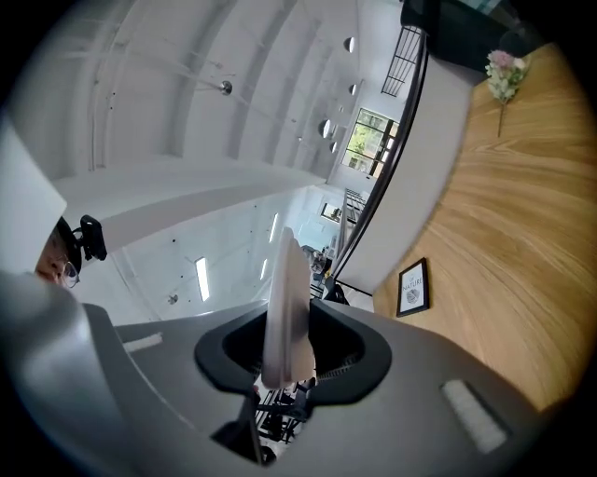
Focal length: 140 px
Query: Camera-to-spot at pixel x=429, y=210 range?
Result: Estimated at 48.9 cm.
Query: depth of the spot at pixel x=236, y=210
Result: Approximately 401.2 cm.
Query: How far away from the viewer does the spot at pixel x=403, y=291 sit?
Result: 48.3 cm.
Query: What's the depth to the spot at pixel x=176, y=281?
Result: Its depth is about 272.0 cm.
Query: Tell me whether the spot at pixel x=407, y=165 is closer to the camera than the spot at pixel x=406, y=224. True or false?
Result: true
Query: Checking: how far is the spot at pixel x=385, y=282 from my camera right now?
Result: About 66.7 cm.
